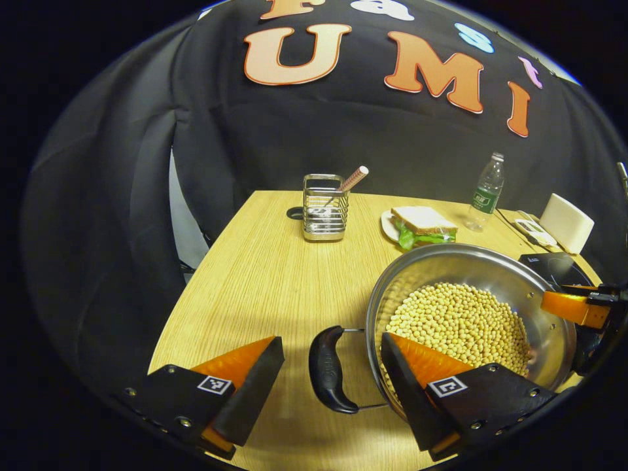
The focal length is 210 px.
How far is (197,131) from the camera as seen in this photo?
0.527 m

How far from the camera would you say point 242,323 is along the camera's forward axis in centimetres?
20.3

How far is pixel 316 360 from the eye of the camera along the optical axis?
10.8cm

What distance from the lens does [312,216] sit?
335 mm

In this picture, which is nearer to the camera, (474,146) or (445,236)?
(445,236)

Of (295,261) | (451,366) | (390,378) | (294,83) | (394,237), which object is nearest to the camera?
(451,366)

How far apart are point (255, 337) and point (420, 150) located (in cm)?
62.9

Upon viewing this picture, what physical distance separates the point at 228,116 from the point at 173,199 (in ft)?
1.179

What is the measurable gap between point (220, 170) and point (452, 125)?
76.0 centimetres

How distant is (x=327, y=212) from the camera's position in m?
0.334

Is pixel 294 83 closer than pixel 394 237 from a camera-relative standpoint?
No

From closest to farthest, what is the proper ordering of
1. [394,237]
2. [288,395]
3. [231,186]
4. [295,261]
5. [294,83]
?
[288,395], [295,261], [394,237], [294,83], [231,186]

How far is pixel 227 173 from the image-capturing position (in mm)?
655

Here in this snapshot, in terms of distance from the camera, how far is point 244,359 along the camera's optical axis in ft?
0.329

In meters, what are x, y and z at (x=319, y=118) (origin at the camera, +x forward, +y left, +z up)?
(0.494, -0.007, 0.368)

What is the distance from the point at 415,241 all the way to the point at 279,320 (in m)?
0.260

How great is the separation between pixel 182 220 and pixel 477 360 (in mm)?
878

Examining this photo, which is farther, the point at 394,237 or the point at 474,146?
the point at 474,146

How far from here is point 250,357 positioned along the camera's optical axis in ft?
0.339

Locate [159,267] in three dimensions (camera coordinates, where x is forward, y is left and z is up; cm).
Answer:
(53.8, 50.6, -11.4)

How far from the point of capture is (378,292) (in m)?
0.161

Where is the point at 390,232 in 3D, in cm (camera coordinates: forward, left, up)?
(36.6, -14.0, 0.7)

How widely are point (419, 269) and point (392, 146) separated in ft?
1.504
